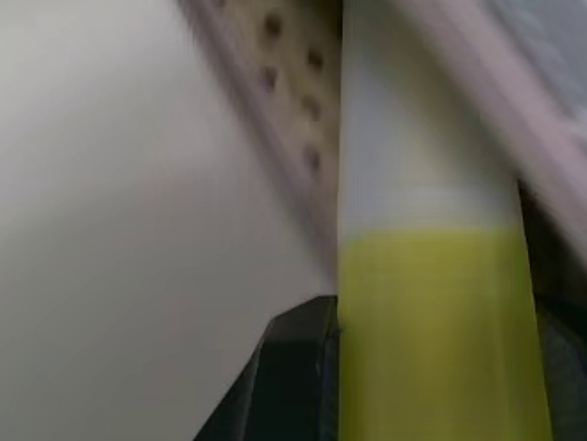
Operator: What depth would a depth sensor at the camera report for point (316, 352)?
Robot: 2.9 inches.
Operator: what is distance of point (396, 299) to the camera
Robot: 3.3 inches.
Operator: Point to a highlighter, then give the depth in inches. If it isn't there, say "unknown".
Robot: (429, 247), 3.4 inches
